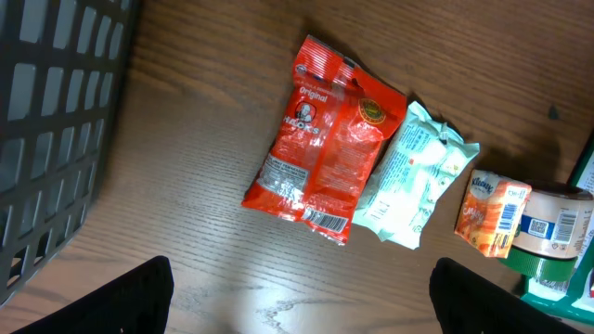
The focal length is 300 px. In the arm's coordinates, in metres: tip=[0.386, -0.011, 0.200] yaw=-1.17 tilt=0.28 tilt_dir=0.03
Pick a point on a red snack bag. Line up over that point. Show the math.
Red snack bag: pixel (345, 111)
Spot straight below the gripper: (277, 166)
Offset right in the image ~ 0.058 m
Offset up in the image ~ 0.048 m
Image right, in the arm's axes = (cos(yaw), sin(yaw)) = (cos(-1.17), sin(-1.17)) = (0.390, -0.921)
Image up, in the arm's axes = (-sin(yaw), cos(yaw)) = (0.921, 0.390)
Move = offset right * image right + offset up * image up = 0.058 * (0.390, -0.921) + 0.048 * (0.921, 0.390) = (0.067, -0.035) m
New position = tip + move = (0.386, -0.011) + (0.067, -0.035) = (0.453, -0.046) m
Length of the move = sqrt(0.067**2 + (-0.035)**2) = 0.076 m
Lined up to begin with (within 0.02 m)? 0.076 >= 0.02, so no
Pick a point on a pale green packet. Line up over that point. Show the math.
Pale green packet: pixel (423, 162)
Spot straight below the gripper: (277, 166)
Offset right in the image ~ 0.137 m
Offset up in the image ~ 0.001 m
Image right, in the arm's axes = (cos(yaw), sin(yaw)) = (cos(-1.17), sin(-1.17)) = (0.390, -0.921)
Image up, in the arm's axes = (-sin(yaw), cos(yaw)) = (0.921, 0.390)
Move = offset right * image right + offset up * image up = 0.137 * (0.390, -0.921) + 0.001 * (0.921, 0.390) = (0.054, -0.126) m
New position = tip + move = (0.386, -0.011) + (0.054, -0.126) = (0.440, -0.137) m
Length of the move = sqrt(0.054**2 + (-0.126)**2) = 0.137 m
Lined up to begin with (within 0.02 m)? 0.137 >= 0.02, so no
